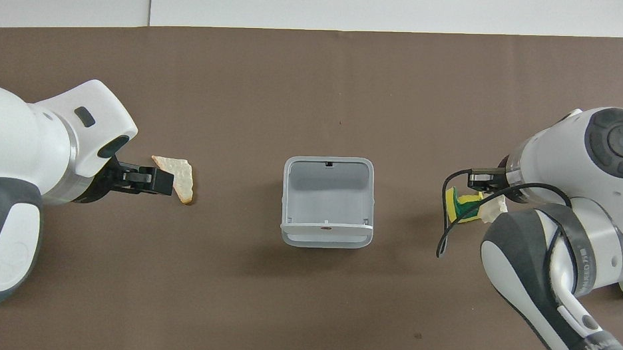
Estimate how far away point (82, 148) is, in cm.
41.9
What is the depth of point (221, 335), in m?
0.848
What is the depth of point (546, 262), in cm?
44.3
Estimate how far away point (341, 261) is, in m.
0.863
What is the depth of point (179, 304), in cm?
85.2
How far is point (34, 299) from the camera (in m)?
0.847
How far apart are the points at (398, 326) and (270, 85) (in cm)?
53.4
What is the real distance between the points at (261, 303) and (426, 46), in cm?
60.7
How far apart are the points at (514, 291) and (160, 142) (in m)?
0.713
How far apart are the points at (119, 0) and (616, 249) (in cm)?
98.9
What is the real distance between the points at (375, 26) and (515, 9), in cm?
29.3
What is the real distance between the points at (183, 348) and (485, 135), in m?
0.705
